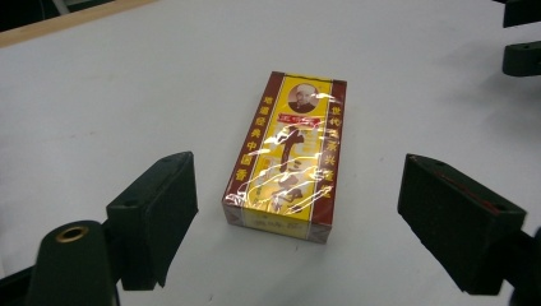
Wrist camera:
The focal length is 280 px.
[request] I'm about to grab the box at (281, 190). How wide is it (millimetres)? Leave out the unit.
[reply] 58
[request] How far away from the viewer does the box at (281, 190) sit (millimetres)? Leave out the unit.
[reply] 149
